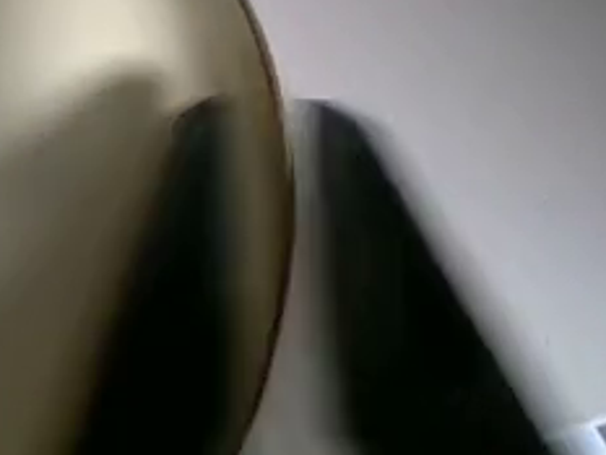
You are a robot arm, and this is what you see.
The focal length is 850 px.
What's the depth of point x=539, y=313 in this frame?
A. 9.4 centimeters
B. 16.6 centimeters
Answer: B
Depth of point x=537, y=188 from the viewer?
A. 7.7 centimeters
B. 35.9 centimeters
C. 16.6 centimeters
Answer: C
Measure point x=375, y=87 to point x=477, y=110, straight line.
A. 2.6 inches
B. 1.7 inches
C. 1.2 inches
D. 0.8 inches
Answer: D
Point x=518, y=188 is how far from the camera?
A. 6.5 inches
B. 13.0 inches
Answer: A
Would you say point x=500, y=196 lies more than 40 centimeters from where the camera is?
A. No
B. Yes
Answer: A
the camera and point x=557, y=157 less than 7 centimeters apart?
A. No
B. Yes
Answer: A
